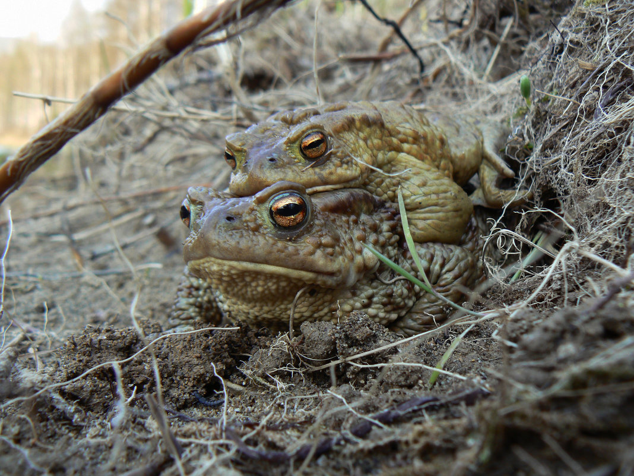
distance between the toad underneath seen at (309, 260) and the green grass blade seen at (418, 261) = 2.4 cm
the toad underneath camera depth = 11.1 cm
